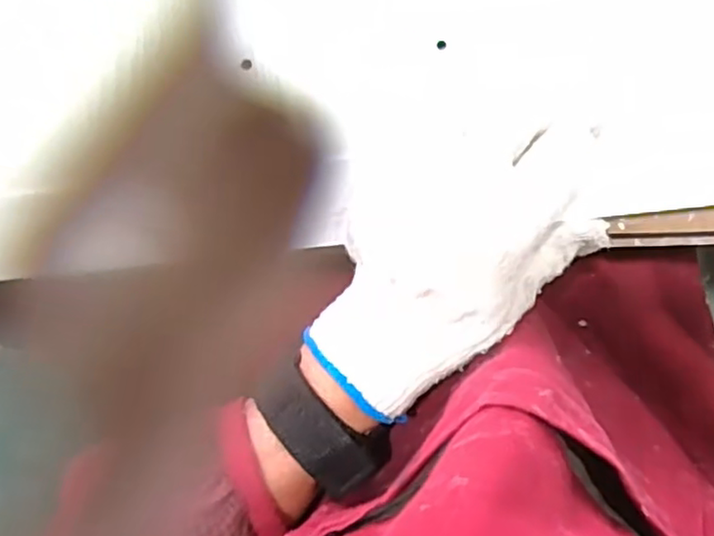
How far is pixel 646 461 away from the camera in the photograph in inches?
11.43

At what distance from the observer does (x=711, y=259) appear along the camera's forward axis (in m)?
1.03

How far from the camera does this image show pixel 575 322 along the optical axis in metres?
0.40

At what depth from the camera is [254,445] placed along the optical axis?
0.891 ft

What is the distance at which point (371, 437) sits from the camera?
279mm

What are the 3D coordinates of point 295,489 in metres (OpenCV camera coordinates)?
(-0.022, 0.084, 0.275)

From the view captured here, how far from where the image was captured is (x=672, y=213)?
0.30m

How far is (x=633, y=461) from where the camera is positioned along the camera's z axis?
0.939 ft

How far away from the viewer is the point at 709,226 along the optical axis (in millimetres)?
303

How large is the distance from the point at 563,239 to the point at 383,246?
81 mm

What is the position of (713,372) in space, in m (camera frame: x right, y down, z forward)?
(0.199, 0.056, 0.360)

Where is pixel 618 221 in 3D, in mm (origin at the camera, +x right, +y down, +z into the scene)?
(128, -24, 306)

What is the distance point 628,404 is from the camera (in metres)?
0.31
